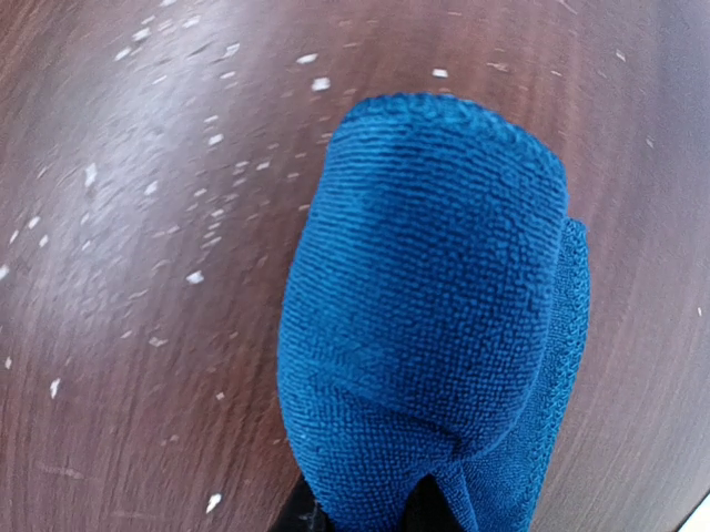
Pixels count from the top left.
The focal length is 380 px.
Depth to the surface at (79,274), please.
Answer:
Roughly 9.1 cm.
How far does the surface at (229,72) lie from the point of view of this shot?
Answer:
Close to 9.9 cm.
Could you estimate how far the surface at (433,44) is from the camera?
Answer:
About 11.4 cm from the camera.
